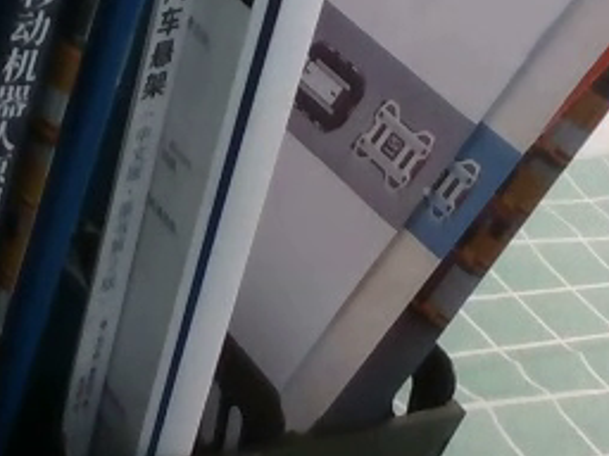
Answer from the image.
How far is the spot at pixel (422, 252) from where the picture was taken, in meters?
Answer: 0.491 meters
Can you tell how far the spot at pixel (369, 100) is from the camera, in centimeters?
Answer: 50.4 centimeters
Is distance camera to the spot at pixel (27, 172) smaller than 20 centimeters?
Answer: no
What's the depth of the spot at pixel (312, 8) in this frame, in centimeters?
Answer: 35.4 centimeters
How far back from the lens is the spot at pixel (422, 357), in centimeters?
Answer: 51.6 centimeters
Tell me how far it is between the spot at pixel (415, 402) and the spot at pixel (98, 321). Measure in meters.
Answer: 0.164 meters
